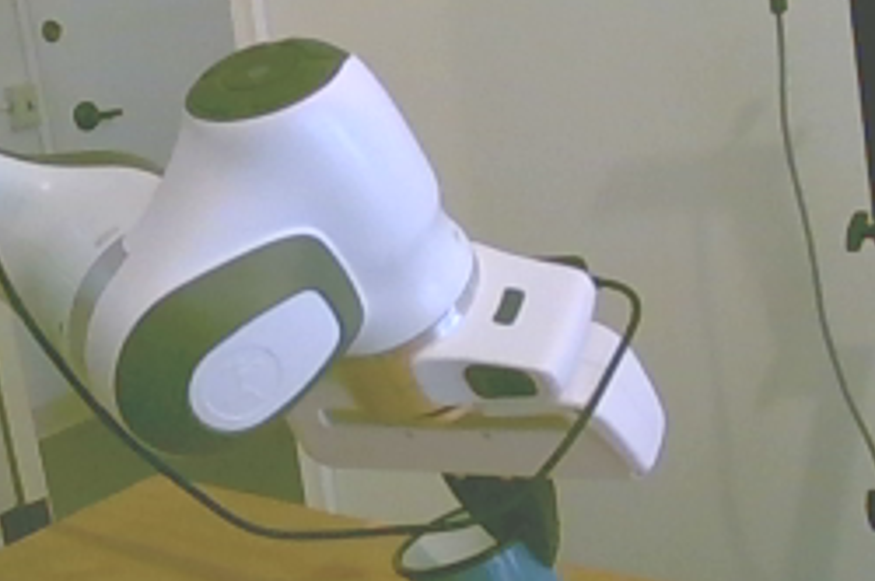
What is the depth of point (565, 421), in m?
0.649
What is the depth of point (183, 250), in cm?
54.8
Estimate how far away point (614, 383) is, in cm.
62.6
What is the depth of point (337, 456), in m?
0.744
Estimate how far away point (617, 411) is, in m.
0.623
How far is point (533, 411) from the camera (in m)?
0.653
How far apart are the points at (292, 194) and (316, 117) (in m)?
0.032
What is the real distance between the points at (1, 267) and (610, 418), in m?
0.284
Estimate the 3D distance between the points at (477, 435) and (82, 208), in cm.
22.1
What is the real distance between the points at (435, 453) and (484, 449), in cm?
3.0
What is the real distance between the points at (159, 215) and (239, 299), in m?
0.052
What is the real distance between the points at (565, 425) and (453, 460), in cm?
7.8
